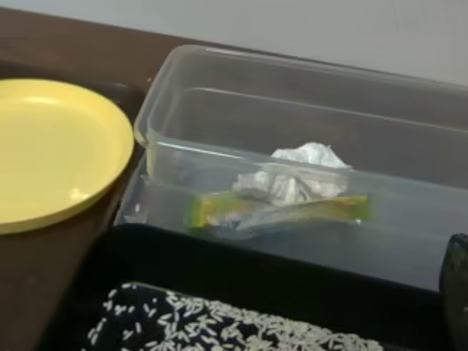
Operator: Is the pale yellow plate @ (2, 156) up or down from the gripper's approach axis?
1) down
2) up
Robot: 1)
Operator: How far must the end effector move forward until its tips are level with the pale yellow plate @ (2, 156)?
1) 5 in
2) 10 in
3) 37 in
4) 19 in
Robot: 2)
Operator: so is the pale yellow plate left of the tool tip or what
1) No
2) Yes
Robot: 2)
